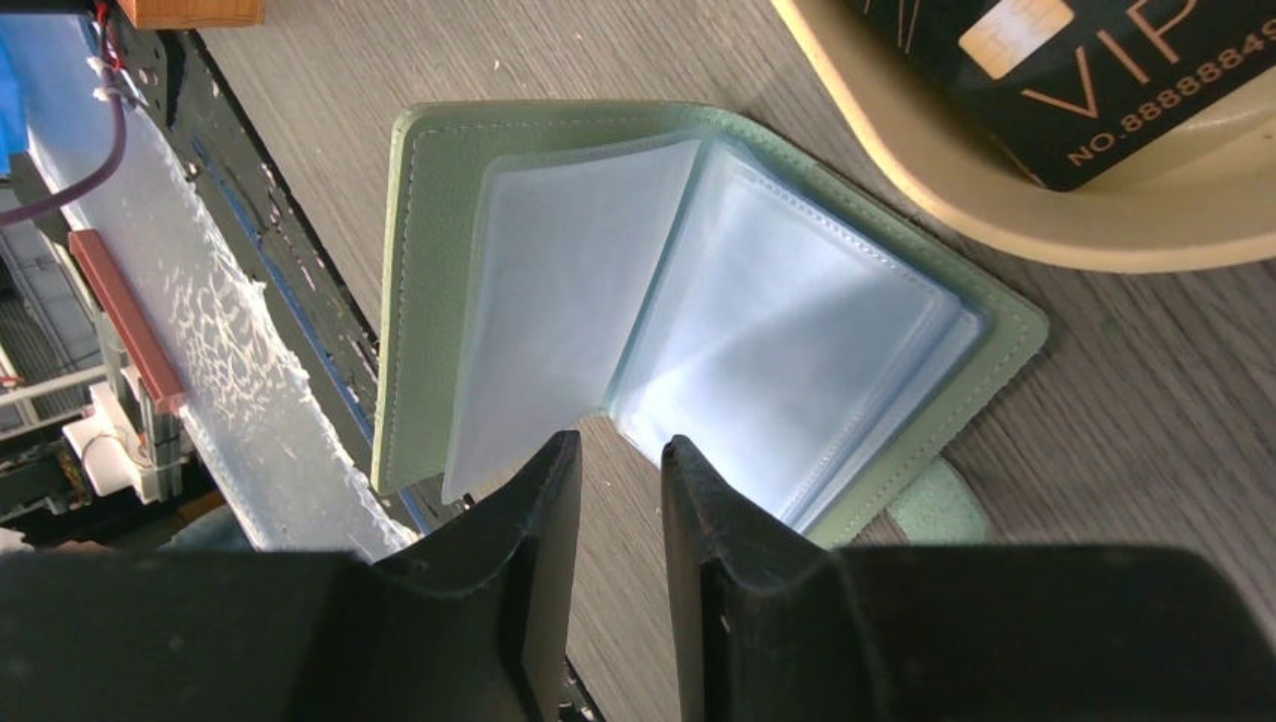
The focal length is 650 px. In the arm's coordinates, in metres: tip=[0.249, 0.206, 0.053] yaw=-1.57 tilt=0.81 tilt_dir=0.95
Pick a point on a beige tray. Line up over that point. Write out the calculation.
Beige tray: at (1175, 214)
Spot straight below the gripper: (704, 393)
Offset right in the picture ≈ 0.085 m
Offset up in the picture ≈ 0.063 m
Picture right, in the arm's axes = (cos(yaw), sin(yaw)) = (cos(-1.57), sin(-1.57)) = (0.001, -1.000)
Picture up, in the arm's axes = (-sin(yaw), cos(yaw)) = (1.000, 0.001)
Move = offset right × picture right + offset up × picture up = 0.085 × (0.001, -1.000) + 0.063 × (1.000, 0.001) = (0.063, -0.085) m
Target = tip + move = (0.249, 0.206) + (0.063, -0.085) = (0.312, 0.121) m
Length of the move = √(0.063² + (-0.085)²) = 0.106 m
Lined up before the move (within 0.02 m)? 0.106 ≥ 0.02, so no
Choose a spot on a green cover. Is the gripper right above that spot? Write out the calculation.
Green cover: at (453, 136)
Spot straight below the gripper: (704, 393)
Offset right in the picture ≈ -0.007 m
Offset up in the picture ≈ 0.069 m
Picture right, in the arm's axes = (cos(yaw), sin(yaw)) = (cos(-1.57), sin(-1.57)) = (0.001, -1.000)
Picture up, in the arm's axes = (-sin(yaw), cos(yaw)) = (1.000, 0.001)
Move = offset right × picture right + offset up × picture up = -0.007 × (0.001, -1.000) + 0.069 × (1.000, 0.001) = (0.069, 0.007) m
Target = tip + move = (0.249, 0.206) + (0.069, 0.007) = (0.318, 0.213) m
Length of the move = √(0.069² + 0.007²) = 0.069 m
Lined up (within 0.02 m)? 0.069 ≥ 0.02, so no
